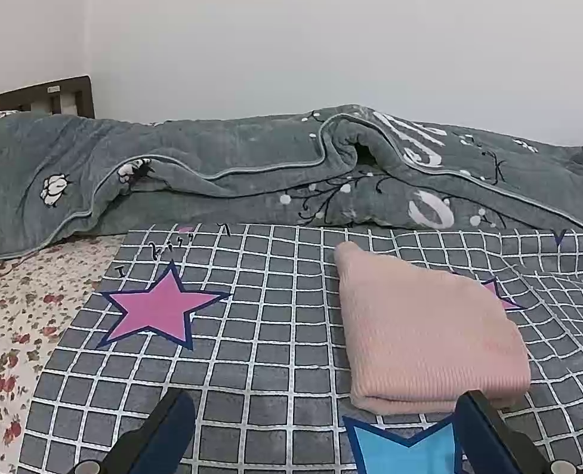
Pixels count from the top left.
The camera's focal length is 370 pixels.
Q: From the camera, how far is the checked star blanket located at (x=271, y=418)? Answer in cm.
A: 30.6 cm
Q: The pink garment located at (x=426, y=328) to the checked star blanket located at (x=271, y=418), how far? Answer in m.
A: 0.177 m
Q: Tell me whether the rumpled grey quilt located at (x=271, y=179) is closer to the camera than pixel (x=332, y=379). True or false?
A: false
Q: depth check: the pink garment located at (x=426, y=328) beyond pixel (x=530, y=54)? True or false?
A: false
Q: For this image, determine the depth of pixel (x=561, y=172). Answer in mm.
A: 664 mm
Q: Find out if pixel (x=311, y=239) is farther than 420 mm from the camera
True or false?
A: true
